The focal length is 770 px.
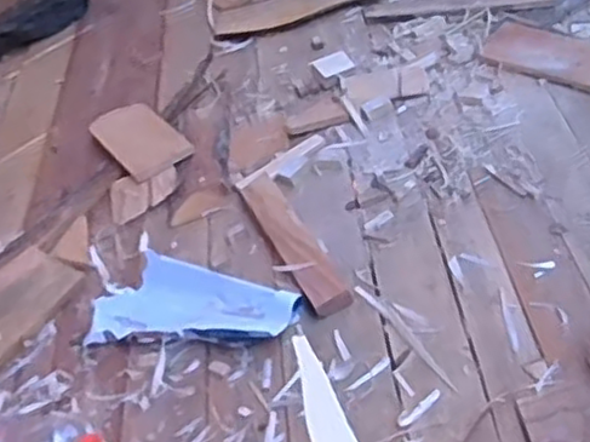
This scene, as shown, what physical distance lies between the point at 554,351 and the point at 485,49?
23.46 inches

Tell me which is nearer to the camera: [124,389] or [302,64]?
[124,389]

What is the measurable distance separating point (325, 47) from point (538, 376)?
0.797 m

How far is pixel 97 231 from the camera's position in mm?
1226

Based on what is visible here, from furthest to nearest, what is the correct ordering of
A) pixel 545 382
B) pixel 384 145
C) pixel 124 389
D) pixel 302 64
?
pixel 302 64
pixel 384 145
pixel 124 389
pixel 545 382

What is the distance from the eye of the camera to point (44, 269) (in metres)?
1.145

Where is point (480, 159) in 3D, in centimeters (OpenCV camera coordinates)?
(26.9, -8.9, 110.3)

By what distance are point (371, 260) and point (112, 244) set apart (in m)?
0.386

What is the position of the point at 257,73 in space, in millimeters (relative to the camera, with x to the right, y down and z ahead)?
(-62, -267, 1423)

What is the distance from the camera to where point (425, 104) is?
1.223 metres

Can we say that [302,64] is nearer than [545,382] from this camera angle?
No

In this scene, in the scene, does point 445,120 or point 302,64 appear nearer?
point 445,120

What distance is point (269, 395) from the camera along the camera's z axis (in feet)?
3.081

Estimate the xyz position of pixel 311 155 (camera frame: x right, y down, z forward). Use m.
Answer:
(0.029, -0.100, 1.194)

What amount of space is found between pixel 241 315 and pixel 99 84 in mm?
681

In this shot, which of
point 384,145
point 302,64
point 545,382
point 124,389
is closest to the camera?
point 545,382

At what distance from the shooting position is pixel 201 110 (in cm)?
136.8

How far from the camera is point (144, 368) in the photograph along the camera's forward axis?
1005mm

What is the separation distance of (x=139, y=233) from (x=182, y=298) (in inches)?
7.05

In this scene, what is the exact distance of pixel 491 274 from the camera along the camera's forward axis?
96.2 centimetres

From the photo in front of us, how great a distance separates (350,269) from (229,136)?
375 mm

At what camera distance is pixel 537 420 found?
0.799 m

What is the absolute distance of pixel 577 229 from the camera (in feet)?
3.182
